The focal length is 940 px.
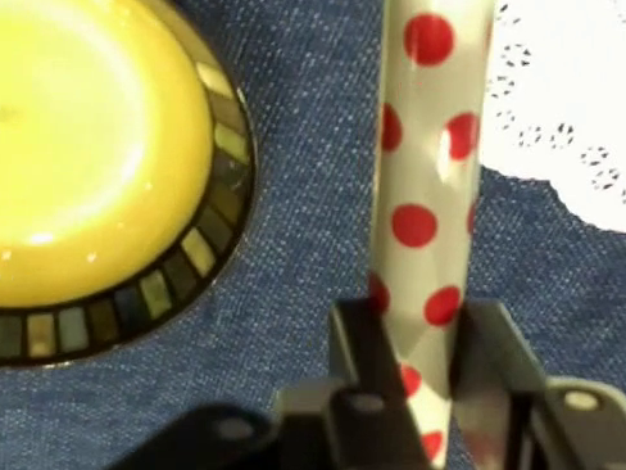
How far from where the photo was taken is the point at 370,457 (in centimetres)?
11.2

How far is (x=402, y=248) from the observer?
0.162 meters

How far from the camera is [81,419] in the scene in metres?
0.504

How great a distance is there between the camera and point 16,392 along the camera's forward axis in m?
0.480

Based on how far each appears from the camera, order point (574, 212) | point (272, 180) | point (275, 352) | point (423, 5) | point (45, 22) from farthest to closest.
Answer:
point (275, 352)
point (574, 212)
point (272, 180)
point (45, 22)
point (423, 5)

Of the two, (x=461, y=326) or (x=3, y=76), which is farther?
(x=3, y=76)

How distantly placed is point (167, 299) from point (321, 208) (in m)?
0.090

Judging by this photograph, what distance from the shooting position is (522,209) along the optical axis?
1.504ft

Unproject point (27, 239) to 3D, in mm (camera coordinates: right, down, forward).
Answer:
(-122, 2, 395)

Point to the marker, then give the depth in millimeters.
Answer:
[430, 117], 151 millimeters

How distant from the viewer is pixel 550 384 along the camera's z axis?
0.135 metres

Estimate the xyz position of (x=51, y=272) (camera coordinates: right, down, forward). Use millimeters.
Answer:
(-113, 16, 400)

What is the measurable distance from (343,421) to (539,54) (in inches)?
12.26

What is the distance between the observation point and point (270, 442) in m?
0.118

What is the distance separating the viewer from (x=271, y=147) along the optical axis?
0.415 m

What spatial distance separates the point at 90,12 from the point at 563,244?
25.8 cm

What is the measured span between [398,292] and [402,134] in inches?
1.13

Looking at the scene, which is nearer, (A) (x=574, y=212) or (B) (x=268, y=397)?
(A) (x=574, y=212)
